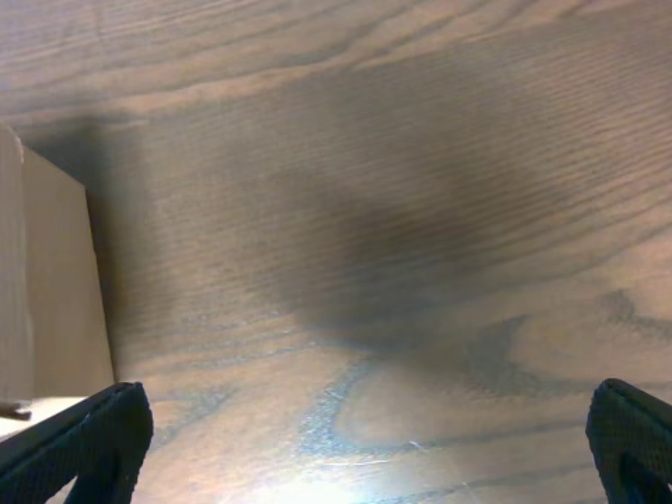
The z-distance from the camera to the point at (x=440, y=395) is 23.1 cm.
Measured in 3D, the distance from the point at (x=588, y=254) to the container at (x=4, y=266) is 28.6 cm.
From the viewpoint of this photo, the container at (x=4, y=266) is 20.4 cm away.
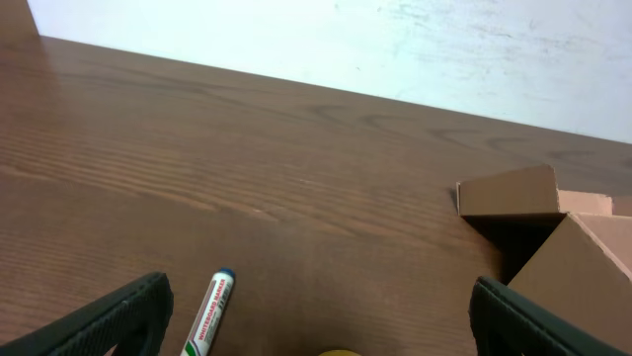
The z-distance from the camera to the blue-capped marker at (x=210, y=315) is 21.7 cm.
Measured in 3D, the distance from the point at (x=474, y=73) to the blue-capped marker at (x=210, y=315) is 53.9 cm.
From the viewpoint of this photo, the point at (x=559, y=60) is 51.3 cm away.
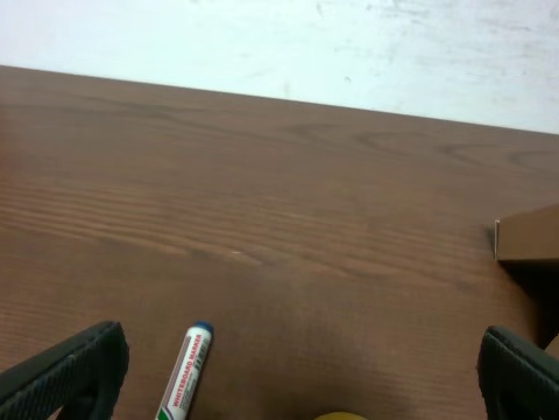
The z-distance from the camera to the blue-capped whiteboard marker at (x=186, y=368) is 22.6 cm.
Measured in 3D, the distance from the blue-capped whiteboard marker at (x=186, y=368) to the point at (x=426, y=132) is 44.7 cm.
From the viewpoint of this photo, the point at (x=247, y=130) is 50.3 cm away.
